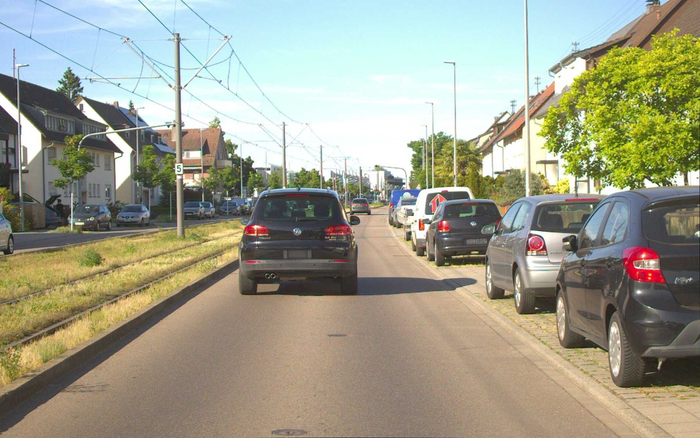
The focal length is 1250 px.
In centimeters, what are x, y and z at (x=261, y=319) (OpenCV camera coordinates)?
(-106, 128, 1531)

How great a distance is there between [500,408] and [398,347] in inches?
137

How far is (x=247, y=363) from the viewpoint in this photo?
11.4m

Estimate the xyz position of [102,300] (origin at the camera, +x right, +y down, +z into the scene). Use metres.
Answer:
(-3.46, 1.20, 17.61)

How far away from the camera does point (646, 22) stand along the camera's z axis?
66991mm

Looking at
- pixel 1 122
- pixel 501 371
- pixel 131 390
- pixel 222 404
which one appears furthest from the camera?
pixel 1 122

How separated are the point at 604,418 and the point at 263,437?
239 centimetres

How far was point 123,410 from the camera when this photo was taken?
8868mm

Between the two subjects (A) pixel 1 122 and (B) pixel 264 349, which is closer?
(B) pixel 264 349

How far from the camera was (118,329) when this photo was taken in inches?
523

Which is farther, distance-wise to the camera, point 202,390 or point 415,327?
point 415,327

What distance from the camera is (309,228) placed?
18.3 metres

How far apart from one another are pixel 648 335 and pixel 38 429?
429 centimetres

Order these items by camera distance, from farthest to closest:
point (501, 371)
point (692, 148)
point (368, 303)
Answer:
point (692, 148) → point (368, 303) → point (501, 371)

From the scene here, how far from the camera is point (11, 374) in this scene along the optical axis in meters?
9.62

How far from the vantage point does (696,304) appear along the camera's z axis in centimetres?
898

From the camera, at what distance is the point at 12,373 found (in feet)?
31.3

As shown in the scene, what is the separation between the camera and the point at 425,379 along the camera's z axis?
34.1 ft

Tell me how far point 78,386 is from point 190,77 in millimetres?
34189

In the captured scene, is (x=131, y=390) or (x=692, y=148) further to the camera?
(x=692, y=148)

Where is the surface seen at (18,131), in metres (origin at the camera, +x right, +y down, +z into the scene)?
(-20.81, -5.22, 78.86)

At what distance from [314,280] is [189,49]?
85.8ft

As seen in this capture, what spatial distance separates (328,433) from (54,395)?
2610 mm
